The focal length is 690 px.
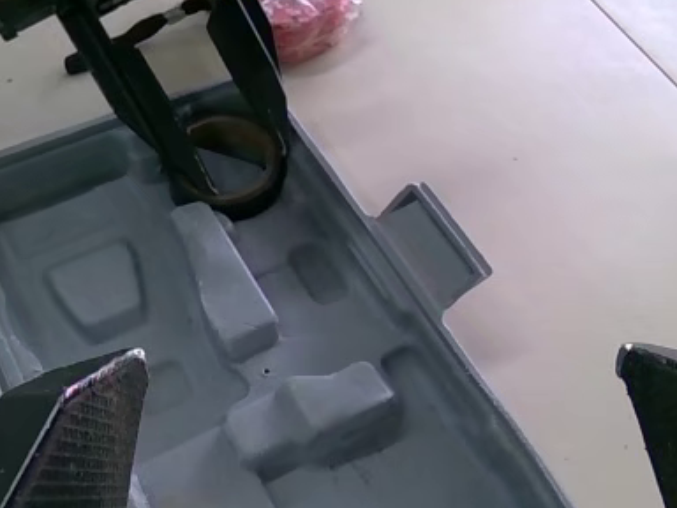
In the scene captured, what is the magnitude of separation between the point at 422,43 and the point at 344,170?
83 mm

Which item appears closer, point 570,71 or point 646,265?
point 646,265

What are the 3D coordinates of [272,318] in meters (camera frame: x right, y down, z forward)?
(-0.020, 0.020, 0.212)

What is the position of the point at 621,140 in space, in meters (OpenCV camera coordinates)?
(0.118, -0.047, 0.295)

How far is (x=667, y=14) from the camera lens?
0.348 metres

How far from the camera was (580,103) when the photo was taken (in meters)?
0.304

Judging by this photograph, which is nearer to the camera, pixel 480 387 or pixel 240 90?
pixel 480 387

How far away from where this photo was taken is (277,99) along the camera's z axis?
23.8cm

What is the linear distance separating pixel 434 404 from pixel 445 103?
0.136 metres

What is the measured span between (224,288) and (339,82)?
0.115 m

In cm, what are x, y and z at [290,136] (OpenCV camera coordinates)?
(-1.7, -4.1, 24.8)

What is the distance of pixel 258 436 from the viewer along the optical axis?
0.194m

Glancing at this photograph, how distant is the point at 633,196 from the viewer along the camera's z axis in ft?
0.910

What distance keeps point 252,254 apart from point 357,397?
6.3 cm

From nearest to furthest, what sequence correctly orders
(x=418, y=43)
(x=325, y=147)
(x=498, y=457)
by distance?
(x=498, y=457) < (x=325, y=147) < (x=418, y=43)

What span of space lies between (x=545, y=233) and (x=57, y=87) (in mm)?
194

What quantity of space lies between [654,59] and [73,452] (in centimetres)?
32.9

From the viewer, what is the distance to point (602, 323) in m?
0.240

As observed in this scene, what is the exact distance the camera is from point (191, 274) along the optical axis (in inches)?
8.79

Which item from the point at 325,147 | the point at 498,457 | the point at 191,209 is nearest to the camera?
the point at 498,457

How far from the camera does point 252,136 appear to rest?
25.3 cm

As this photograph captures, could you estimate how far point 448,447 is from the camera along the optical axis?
20.5 centimetres

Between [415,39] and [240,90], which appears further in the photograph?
[415,39]
